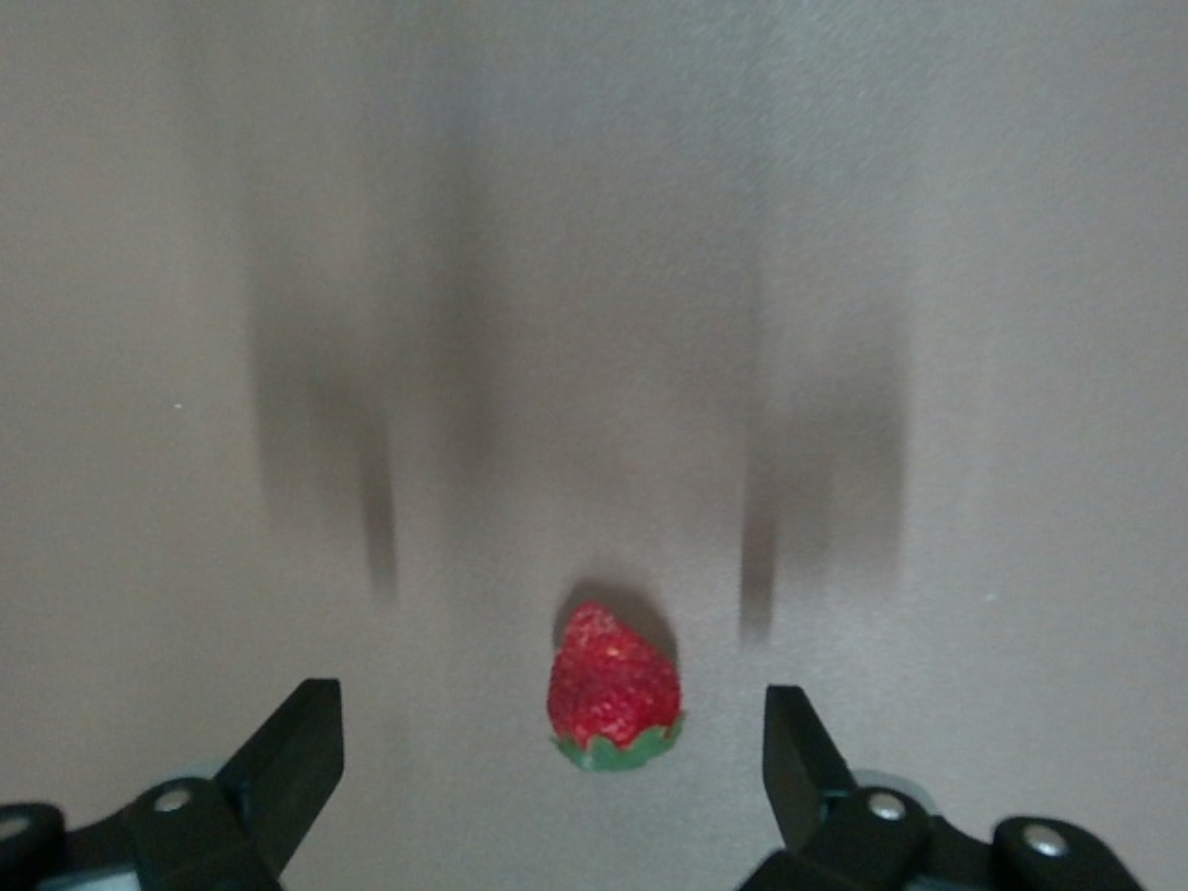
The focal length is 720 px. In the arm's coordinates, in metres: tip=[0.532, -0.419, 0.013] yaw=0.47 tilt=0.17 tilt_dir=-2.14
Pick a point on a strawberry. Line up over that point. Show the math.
Strawberry: pixel (615, 685)
Going straight down, the gripper lands at: (554, 725)
Error right in the image: about 0.015 m
Error up in the image: about 0.012 m
Image right, in the arm's axes = (cos(yaw), sin(yaw)) = (cos(0.47), sin(0.47)) = (0.892, 0.453)
Image up, in the arm's axes = (-sin(yaw), cos(yaw)) = (-0.453, 0.892)
Move = error right * image right + error up * image up = 0.015 * (0.892, 0.453) + 0.012 * (-0.453, 0.892) = (0.008, 0.017) m
New position = tip + move = (0.532, -0.419) + (0.008, 0.017) = (0.540, -0.402) m
Length of the move = sqrt(0.008^2 + 0.017^2) = 0.019 m
Lined up already (within 0.02 m)? 0.019 < 0.02, so yes
